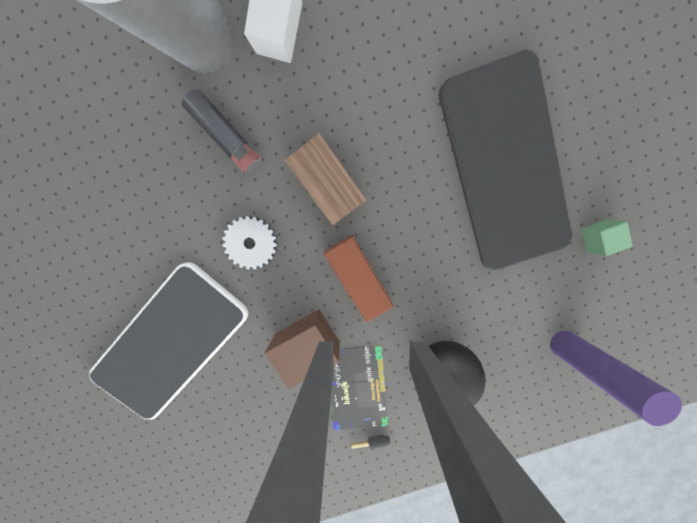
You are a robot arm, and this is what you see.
[INFO] the spot at pixel (529, 469) minus the ball seen at (462, 367) depth: 1.133 metres.
[INFO] the card seen at (358, 389) minus the battery seen at (221, 131) depth: 0.065 metres.
[INFO] the spot at pixel (539, 419) minus the block seen at (358, 278) depth: 0.048 metres.
[INFO] dist the card seen at (358, 389) to the gear seen at (241, 247): 0.171 metres.
[INFO] 3D dist the battery seen at (221, 131) to the ball seen at (462, 367): 0.255 metres.
[INFO] measured depth of the gear seen at (241, 247): 0.252 metres.
